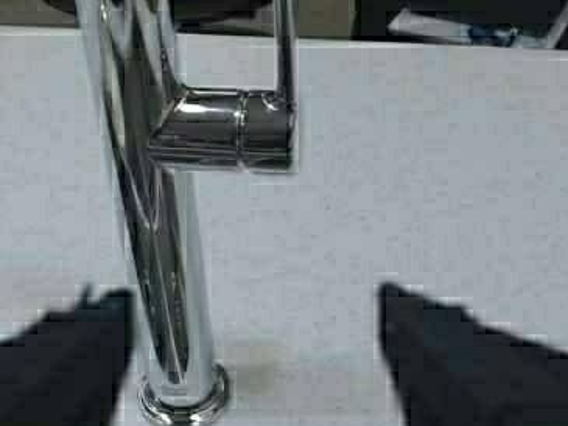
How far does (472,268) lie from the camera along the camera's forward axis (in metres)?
0.63

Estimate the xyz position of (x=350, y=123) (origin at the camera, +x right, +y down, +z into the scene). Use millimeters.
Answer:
(50, -68, 763)

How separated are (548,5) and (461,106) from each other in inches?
32.11

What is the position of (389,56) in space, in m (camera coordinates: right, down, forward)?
(0.087, -0.130, 0.837)

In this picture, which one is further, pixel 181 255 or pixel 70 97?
pixel 70 97

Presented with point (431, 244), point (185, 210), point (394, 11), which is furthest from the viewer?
point (394, 11)

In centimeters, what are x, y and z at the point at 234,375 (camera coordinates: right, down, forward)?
(-2.8, 9.2, 57.0)

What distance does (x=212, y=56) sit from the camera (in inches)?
33.49

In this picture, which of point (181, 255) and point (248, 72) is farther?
point (248, 72)

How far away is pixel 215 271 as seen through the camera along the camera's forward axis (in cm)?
64.1

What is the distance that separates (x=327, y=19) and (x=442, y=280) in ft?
6.27

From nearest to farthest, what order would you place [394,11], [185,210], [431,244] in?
[185,210] < [431,244] < [394,11]

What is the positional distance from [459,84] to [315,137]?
0.13 meters

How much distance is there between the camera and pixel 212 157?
43.3 centimetres

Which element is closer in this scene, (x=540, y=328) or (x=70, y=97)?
(x=540, y=328)

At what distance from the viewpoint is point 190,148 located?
0.43 metres

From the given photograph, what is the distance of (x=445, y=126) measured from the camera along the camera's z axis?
0.75 m

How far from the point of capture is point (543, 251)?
63.8 cm

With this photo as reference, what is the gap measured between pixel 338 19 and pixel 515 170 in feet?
5.93

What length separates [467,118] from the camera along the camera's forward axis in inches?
29.96

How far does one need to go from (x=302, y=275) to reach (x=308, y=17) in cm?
190.8

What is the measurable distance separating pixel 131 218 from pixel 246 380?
0.497 feet

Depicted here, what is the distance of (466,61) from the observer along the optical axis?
82.5 cm
